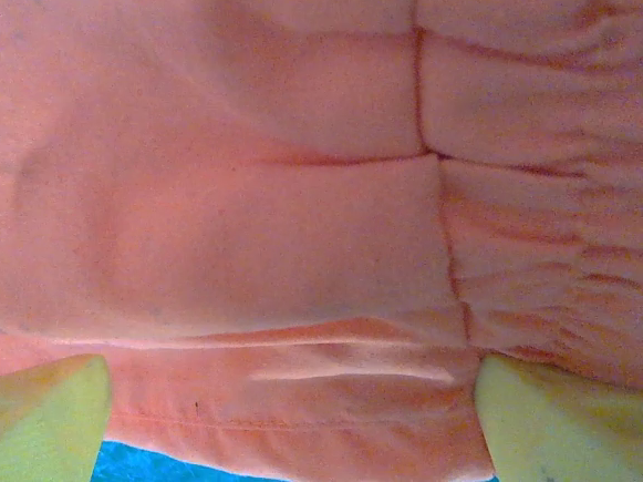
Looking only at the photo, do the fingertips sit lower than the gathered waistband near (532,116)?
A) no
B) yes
B
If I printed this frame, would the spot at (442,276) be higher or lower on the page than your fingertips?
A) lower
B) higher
B
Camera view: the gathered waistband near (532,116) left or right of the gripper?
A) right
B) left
A
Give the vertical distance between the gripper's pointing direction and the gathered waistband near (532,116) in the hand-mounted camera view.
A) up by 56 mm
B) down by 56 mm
A
